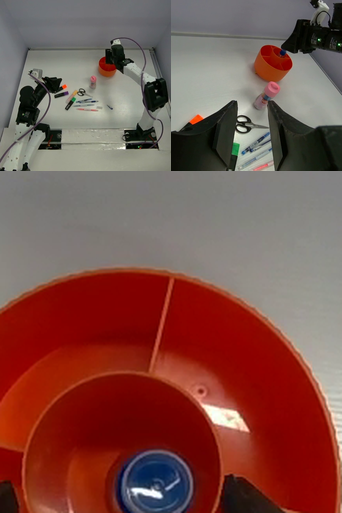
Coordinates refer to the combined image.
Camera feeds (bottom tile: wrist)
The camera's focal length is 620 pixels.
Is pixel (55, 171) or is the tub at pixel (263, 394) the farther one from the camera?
Pixel (55, 171).

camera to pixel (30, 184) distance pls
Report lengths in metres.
0.340 m.

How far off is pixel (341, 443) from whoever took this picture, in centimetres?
30.9 cm.

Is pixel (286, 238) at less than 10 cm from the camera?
No.

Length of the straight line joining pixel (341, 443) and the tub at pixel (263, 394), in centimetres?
8.8 cm.

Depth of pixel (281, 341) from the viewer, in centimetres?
22.2 cm.

